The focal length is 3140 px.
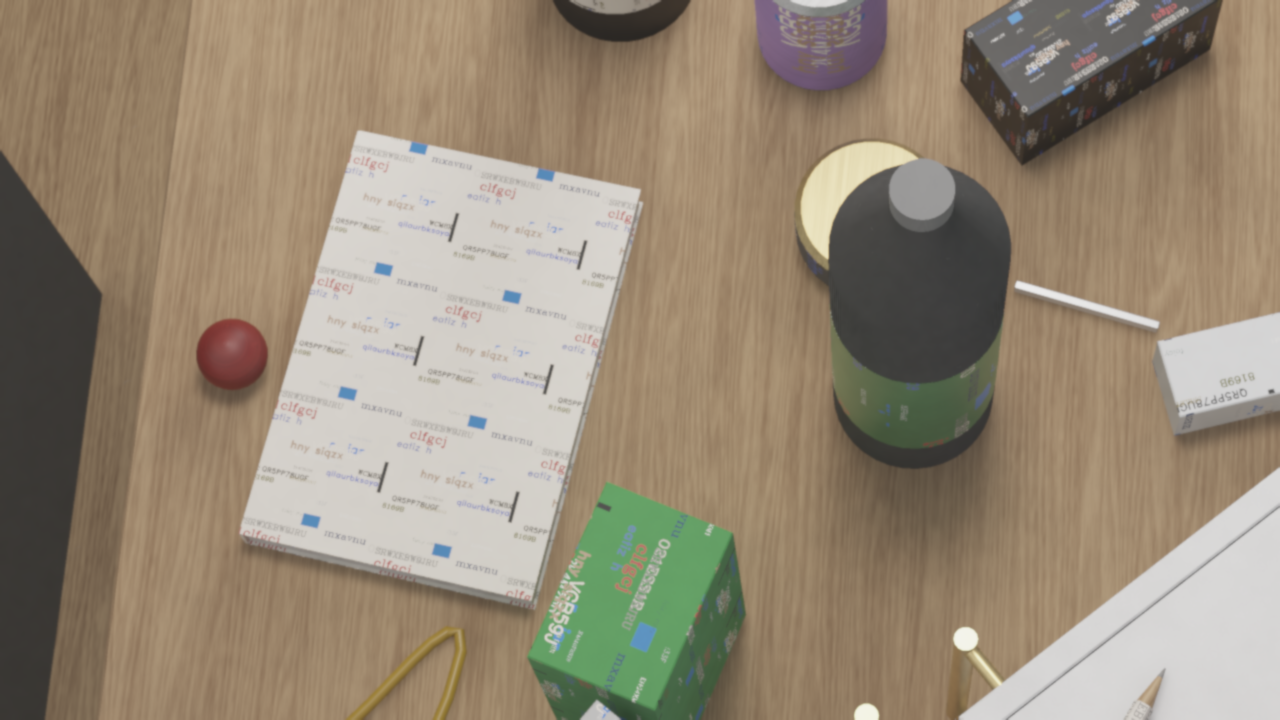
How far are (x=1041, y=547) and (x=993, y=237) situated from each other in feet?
0.875

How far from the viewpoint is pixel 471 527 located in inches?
66.99

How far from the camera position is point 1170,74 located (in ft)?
5.830

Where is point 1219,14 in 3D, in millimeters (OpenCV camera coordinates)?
(320, -190, 1733)

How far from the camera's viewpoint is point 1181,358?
1.688m

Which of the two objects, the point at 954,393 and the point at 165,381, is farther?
the point at 165,381

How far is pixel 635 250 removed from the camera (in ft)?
5.796

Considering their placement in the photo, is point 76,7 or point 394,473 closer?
point 394,473

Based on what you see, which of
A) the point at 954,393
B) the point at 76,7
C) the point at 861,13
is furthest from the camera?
the point at 76,7

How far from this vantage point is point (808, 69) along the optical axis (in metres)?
1.757

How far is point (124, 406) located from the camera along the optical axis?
266.8 cm

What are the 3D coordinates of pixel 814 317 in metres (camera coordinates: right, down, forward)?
(0.097, -0.024, 1.747)

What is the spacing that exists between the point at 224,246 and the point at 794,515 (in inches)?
14.18

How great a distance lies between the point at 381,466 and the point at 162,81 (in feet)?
3.679

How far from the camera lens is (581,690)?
1544mm

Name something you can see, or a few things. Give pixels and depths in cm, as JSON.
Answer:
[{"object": "book", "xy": [443, 369], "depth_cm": 173.1}, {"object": "bottle", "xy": [916, 312], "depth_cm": 148.6}]

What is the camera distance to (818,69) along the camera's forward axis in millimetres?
1755

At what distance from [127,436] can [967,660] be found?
129.4 cm
